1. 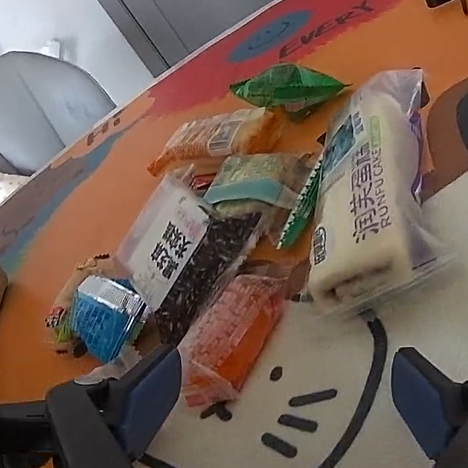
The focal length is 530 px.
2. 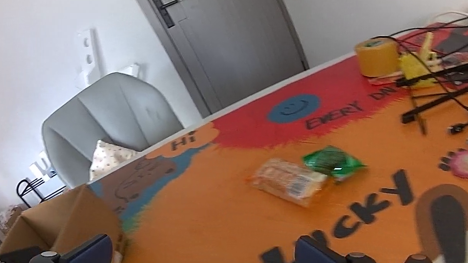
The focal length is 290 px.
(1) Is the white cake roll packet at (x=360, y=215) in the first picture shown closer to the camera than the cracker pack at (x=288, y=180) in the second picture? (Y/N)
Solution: Y
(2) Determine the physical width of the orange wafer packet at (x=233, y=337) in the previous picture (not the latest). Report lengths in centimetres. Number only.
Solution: 2.7
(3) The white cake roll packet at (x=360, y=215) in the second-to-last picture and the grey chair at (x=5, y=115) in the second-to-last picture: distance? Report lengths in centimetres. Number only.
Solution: 102.1
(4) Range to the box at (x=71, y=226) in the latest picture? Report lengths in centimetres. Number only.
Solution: 28.1
